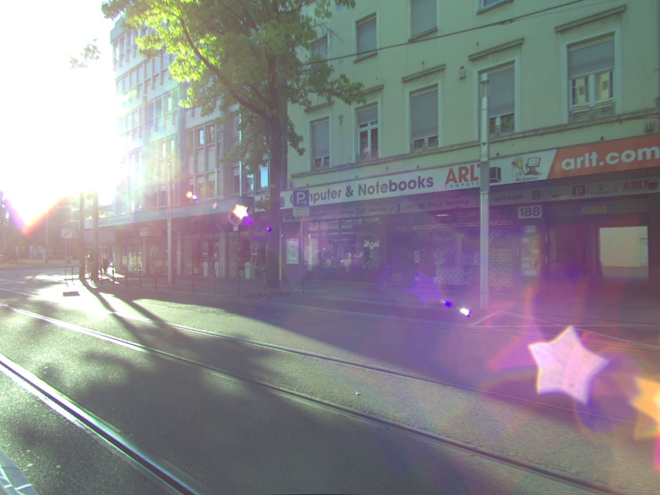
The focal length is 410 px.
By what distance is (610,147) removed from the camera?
10093 mm

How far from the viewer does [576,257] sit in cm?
1690

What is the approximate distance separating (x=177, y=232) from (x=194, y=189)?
2939 millimetres

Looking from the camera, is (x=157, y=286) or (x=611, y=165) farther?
(x=157, y=286)

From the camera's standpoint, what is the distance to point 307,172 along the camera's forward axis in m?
18.9

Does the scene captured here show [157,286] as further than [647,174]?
Yes

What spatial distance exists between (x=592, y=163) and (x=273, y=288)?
9761 millimetres

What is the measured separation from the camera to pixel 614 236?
3141 centimetres

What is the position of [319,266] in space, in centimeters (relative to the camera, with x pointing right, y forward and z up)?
(-48, 1850, -82)

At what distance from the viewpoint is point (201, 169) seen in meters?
25.1

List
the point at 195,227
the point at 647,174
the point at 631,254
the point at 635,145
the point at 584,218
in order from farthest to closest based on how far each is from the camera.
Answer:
the point at 631,254
the point at 195,227
the point at 584,218
the point at 647,174
the point at 635,145

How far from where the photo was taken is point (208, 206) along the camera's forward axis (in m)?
20.2

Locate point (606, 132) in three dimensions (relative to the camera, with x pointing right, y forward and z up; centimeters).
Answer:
(665, 1016, 271)

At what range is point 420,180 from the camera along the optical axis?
43.4ft

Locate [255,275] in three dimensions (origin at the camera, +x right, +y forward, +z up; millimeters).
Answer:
(-3872, 21142, -1404)

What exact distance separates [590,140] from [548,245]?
3.44 meters

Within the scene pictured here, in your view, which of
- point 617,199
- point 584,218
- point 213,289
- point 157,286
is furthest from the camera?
point 584,218

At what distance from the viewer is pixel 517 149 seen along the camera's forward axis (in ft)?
37.4

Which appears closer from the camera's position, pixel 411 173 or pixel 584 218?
pixel 411 173

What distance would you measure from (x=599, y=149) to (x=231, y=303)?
394 inches

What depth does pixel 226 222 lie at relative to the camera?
76.1 ft

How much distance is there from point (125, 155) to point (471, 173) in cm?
2941

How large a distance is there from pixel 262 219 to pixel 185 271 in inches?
325
